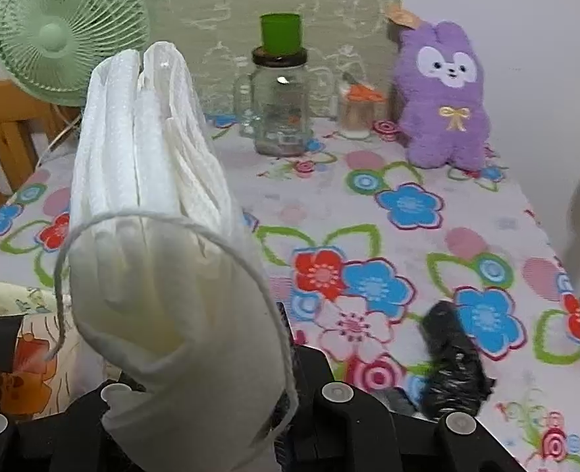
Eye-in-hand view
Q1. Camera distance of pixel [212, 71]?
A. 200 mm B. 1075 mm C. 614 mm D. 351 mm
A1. C.

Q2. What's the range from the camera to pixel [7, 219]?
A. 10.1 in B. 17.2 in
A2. B.

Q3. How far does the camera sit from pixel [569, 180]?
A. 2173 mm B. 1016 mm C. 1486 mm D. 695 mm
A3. D.

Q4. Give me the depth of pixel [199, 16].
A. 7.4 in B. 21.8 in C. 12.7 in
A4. B.

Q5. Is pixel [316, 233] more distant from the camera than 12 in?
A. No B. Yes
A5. B.

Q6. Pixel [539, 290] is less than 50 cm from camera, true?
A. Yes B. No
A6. A.

